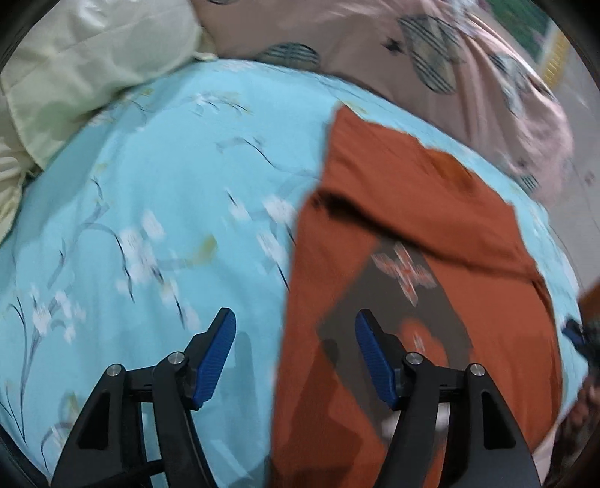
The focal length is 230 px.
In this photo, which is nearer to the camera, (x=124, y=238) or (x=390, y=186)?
(x=124, y=238)

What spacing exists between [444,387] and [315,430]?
0.082 meters

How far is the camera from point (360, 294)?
0.167 meters

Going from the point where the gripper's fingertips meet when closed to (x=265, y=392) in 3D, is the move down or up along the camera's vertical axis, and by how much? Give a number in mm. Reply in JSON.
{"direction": "down", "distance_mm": 48}

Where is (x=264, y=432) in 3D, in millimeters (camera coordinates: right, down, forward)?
(-17, 103, 100)

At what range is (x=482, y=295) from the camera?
0.210m

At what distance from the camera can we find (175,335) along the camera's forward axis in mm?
121

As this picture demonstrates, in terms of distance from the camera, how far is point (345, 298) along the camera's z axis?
16.2 cm

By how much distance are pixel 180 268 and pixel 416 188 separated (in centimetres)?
27.2

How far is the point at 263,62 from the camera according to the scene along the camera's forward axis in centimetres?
39.0

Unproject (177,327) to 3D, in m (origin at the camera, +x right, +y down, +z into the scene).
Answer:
(-0.073, 0.047, 0.124)

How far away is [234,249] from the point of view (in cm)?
16.8

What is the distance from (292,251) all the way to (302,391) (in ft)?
0.339

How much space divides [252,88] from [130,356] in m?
0.402

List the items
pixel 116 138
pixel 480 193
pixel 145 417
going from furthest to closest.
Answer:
1. pixel 480 193
2. pixel 116 138
3. pixel 145 417

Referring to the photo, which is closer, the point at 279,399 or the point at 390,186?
the point at 279,399

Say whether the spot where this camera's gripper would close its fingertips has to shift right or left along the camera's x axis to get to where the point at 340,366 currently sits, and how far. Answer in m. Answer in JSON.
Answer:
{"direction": "right", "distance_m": 0.029}

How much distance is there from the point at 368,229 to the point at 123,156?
0.273 m

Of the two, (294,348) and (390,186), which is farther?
(390,186)

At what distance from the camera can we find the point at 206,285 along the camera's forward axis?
5.74 inches

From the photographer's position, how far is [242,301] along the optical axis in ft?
0.480

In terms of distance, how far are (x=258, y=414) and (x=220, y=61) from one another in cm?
58.1

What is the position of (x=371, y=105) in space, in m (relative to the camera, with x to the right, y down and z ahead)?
(0.158, -0.300, 0.390)

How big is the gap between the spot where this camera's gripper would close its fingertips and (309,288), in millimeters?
33

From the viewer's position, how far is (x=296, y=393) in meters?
0.117

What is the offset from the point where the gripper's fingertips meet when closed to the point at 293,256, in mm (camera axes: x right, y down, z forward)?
(-2, -30, 44)

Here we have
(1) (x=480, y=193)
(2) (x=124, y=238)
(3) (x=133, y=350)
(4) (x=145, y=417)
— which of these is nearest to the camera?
(4) (x=145, y=417)
